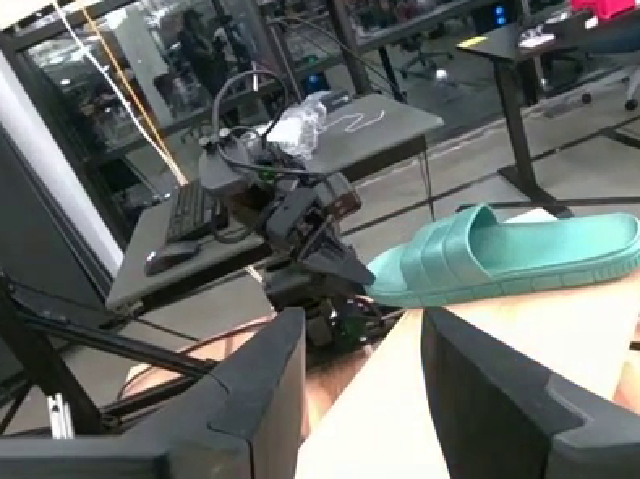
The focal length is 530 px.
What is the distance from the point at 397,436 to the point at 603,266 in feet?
0.74

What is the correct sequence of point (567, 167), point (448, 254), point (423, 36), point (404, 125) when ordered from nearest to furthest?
point (448, 254), point (404, 125), point (567, 167), point (423, 36)

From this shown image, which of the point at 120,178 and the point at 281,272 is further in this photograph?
the point at 120,178

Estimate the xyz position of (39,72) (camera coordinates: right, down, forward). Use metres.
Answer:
(-1.900, -1.136, 3.527)

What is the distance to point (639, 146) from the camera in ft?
9.56

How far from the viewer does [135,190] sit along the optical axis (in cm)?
389.7

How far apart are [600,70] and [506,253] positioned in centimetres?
423.2

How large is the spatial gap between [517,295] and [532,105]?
3856mm

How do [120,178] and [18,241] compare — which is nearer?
[18,241]

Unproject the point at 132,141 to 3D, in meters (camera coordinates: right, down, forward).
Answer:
(-1.346, -0.702, 3.751)

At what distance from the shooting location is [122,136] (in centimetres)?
374.7

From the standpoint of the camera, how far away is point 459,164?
348.7cm

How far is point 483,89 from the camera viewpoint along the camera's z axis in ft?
12.84

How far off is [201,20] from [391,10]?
1.37 m

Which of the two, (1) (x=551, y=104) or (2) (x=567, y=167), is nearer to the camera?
(2) (x=567, y=167)

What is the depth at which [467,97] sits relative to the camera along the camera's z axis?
390.6cm

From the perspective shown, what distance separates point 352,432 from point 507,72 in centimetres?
255.3

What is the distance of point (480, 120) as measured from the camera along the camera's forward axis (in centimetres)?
376.6

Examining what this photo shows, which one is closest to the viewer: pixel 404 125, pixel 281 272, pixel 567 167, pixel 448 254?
pixel 448 254

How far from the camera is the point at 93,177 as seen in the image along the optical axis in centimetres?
368.2

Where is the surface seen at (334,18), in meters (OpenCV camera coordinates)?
(0.039, -0.594, 1.406)

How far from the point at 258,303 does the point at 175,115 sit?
74.93 inches

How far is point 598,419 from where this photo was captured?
0.205 feet
